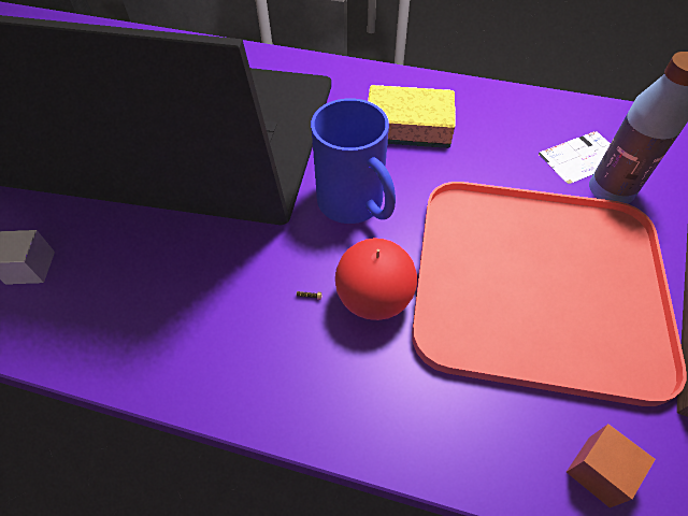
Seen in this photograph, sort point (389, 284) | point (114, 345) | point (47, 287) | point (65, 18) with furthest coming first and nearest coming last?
point (65, 18) → point (47, 287) → point (114, 345) → point (389, 284)

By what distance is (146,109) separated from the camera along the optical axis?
1.271 ft

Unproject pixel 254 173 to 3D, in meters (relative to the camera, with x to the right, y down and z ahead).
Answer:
(-0.079, -0.074, 0.442)

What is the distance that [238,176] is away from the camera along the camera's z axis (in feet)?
1.481

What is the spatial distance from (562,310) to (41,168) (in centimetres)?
52.2

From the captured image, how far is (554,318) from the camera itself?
0.454 metres

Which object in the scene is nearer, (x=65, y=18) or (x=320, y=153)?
(x=320, y=153)

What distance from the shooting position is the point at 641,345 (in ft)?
1.437

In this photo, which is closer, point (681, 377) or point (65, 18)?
point (681, 377)

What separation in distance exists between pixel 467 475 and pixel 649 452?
145 millimetres

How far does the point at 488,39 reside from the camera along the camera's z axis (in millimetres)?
1784

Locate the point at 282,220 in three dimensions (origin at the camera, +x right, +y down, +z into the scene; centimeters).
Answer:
(-6.3, -3.8, 51.1)

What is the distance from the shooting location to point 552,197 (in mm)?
528

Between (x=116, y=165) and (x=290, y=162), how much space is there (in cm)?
17.7

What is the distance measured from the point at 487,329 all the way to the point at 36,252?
1.390 ft

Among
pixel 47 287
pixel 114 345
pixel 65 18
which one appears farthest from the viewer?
pixel 65 18

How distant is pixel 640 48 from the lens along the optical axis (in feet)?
5.720

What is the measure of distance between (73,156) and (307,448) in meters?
0.341

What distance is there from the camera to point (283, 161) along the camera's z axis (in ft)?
1.831

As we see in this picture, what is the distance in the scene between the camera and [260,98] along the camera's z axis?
621 mm

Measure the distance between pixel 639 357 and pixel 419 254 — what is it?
210mm

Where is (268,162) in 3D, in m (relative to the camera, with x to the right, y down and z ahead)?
(-0.064, -0.080, 0.423)
